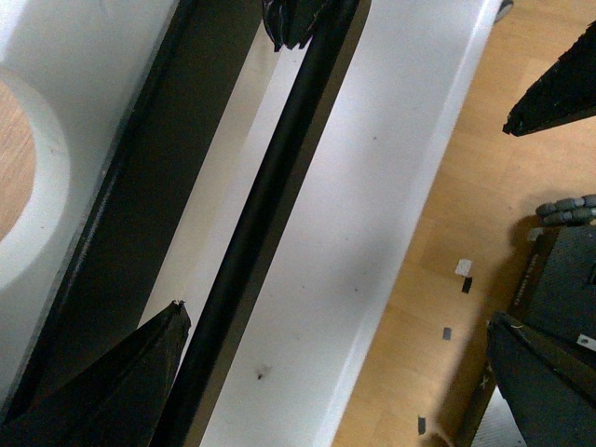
- left or right to line up w/ the drawer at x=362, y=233?
= right
- What's the lateral misalignment of the long black bar handle relative to the jaws (cm)? Number only. Count right as positive.
= -2
- Along the line the hand is pointing, how far ahead of the fingertips does the drawer lie (cm)? Number only.
= 13
